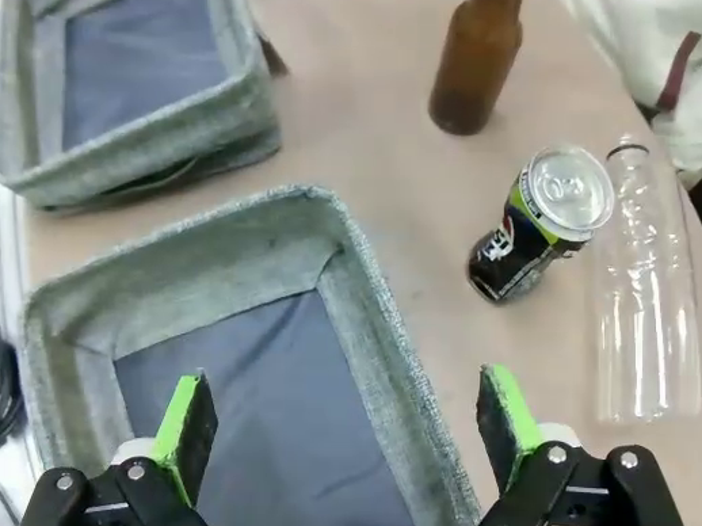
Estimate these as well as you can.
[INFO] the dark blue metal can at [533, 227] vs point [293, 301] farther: Point [293, 301].
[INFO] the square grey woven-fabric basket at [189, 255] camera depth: 31 centimeters.
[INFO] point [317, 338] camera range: 34 centimeters.
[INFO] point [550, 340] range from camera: 36 centimeters.
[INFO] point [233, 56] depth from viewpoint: 39 centimeters.
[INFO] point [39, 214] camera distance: 37 centimeters.
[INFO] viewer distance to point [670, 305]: 37 centimeters.
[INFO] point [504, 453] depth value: 11 centimeters.
